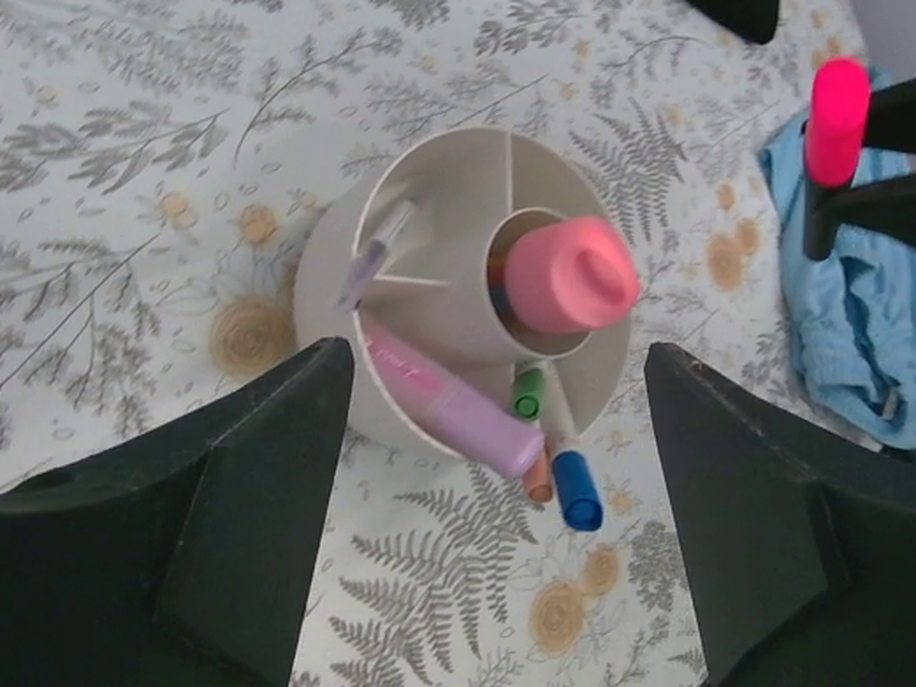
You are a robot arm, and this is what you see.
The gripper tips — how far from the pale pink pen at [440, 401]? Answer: 134 mm
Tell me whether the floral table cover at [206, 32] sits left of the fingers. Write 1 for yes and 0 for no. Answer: 1
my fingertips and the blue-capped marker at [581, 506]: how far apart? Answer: 121 mm
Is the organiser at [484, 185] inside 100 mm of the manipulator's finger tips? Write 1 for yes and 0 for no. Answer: 0
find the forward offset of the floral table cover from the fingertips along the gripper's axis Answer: 223 mm
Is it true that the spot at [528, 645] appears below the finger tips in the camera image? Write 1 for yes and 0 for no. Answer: 1
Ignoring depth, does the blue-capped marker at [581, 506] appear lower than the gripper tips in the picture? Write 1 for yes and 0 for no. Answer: 1
